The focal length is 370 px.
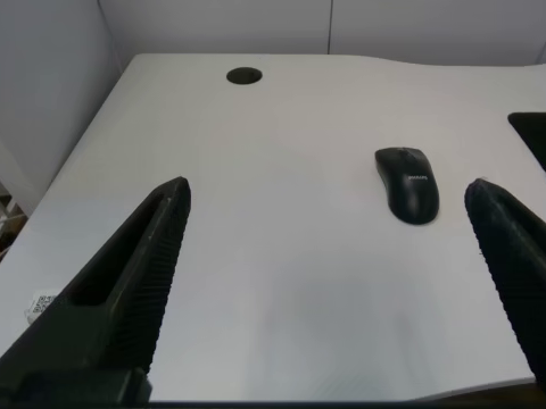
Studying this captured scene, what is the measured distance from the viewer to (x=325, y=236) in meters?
0.375

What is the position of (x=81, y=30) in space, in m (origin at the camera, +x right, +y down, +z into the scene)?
(-0.284, -0.260, 0.563)

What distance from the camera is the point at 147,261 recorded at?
9.1 cm

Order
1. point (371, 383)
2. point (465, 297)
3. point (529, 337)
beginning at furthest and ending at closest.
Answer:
1. point (465, 297)
2. point (371, 383)
3. point (529, 337)

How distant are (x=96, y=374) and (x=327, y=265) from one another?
0.986ft

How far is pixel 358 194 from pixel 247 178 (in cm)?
13.2

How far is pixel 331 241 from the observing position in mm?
371

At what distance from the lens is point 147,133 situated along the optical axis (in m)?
0.505

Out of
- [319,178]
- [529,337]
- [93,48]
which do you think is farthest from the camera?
[93,48]

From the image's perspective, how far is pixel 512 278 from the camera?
92mm

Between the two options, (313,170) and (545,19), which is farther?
(545,19)

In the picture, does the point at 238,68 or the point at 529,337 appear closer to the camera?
the point at 529,337

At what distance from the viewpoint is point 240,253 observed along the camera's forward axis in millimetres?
363

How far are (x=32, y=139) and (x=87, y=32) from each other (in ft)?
0.843

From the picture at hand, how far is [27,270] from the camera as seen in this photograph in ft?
1.168

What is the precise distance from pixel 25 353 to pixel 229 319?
0.848 feet

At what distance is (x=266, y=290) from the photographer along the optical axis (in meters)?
0.335

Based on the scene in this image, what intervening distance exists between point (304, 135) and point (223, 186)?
5.45 inches

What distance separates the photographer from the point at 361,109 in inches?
21.12

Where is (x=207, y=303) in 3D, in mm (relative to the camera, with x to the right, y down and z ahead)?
(-57, 87, 328)

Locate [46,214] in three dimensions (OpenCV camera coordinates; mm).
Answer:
(-240, 10, 406)

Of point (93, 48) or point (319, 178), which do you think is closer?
point (319, 178)

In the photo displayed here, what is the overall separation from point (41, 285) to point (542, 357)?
1.247 feet
